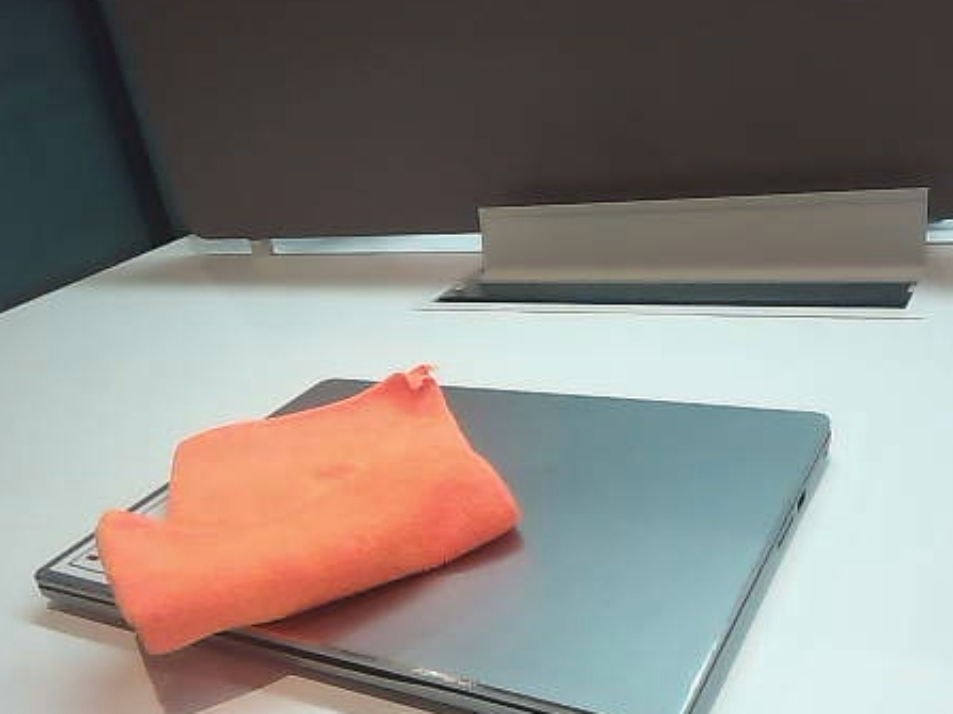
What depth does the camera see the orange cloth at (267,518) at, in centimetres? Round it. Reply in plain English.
The estimated depth of the orange cloth at (267,518) from the camera is 43 centimetres.

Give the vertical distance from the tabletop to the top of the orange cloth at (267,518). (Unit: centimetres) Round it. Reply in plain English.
The top of the orange cloth at (267,518) is 6 centimetres above the tabletop.

